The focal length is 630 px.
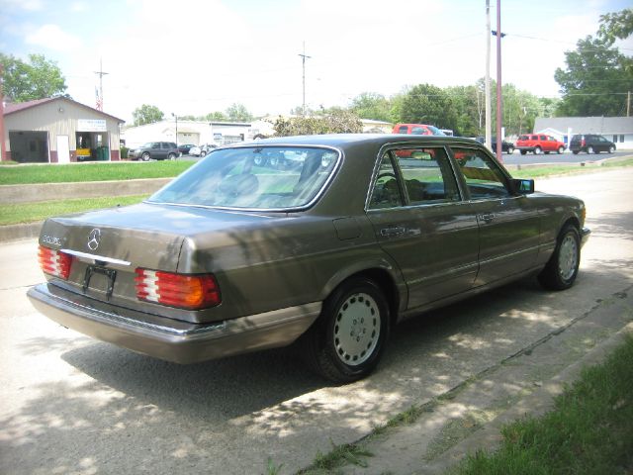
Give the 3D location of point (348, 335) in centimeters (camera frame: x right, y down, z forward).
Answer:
(21, 63, 408)

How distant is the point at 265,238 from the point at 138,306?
0.80 metres

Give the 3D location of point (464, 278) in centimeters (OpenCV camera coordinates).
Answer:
(116, 32, 496)

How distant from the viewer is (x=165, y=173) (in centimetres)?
2378

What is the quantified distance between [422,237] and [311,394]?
1369mm

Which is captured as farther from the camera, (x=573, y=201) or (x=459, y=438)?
(x=573, y=201)

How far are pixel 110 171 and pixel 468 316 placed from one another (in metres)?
21.3

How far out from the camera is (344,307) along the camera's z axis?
404 centimetres

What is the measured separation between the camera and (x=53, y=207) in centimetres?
1386

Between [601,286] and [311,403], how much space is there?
4.29 metres

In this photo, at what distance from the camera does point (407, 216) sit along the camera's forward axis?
4.46m

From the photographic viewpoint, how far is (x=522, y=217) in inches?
223

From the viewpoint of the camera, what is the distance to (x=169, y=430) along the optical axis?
351 centimetres

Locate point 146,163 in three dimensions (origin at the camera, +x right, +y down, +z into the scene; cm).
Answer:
(-793, -345, 2962)

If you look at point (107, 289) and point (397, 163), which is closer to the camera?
point (107, 289)

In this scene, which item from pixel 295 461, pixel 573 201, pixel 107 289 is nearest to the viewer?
pixel 295 461

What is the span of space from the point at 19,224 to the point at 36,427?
8.90 metres

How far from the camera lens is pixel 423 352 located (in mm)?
4824

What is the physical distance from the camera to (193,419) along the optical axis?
366cm

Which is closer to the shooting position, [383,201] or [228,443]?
[228,443]

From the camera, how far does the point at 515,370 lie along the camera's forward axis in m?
4.39

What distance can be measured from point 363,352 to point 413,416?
0.64 metres

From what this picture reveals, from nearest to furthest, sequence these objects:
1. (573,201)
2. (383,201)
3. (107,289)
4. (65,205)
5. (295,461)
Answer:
(295,461)
(107,289)
(383,201)
(573,201)
(65,205)
